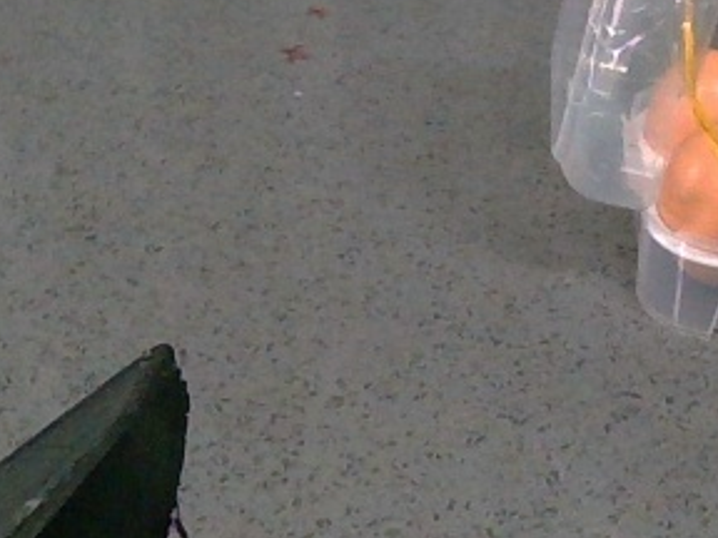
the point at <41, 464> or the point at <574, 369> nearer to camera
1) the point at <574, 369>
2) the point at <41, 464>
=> 2) the point at <41, 464>
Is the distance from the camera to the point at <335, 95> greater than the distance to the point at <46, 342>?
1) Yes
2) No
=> 1) Yes
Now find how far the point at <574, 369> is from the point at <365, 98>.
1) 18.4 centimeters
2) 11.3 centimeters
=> 1) 18.4 centimeters
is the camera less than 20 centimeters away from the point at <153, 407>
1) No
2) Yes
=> 2) Yes
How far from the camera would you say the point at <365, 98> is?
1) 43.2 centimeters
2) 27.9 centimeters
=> 1) 43.2 centimeters
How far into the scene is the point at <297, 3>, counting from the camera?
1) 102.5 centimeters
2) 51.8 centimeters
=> 2) 51.8 centimeters
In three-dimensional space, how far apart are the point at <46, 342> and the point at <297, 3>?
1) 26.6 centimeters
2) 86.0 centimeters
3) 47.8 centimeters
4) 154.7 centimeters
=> 1) 26.6 centimeters
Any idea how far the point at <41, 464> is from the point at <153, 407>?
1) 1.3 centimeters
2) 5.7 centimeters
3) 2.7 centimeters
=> 1) 1.3 centimeters
